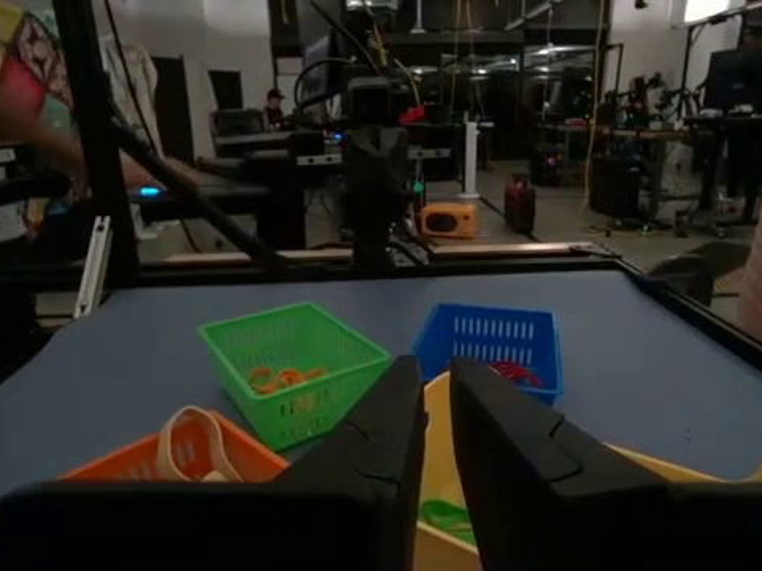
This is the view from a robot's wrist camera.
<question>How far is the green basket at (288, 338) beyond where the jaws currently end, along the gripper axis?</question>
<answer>Approx. 35.0 centimeters.</answer>
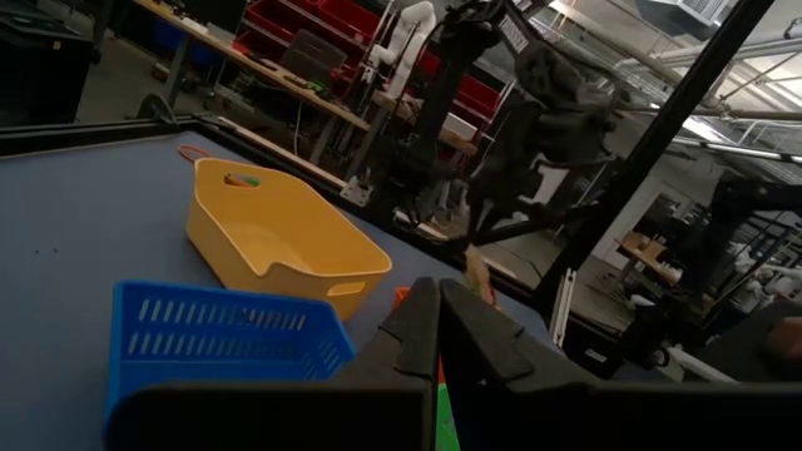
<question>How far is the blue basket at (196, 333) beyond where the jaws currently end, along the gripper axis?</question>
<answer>Approx. 15.1 centimeters.</answer>
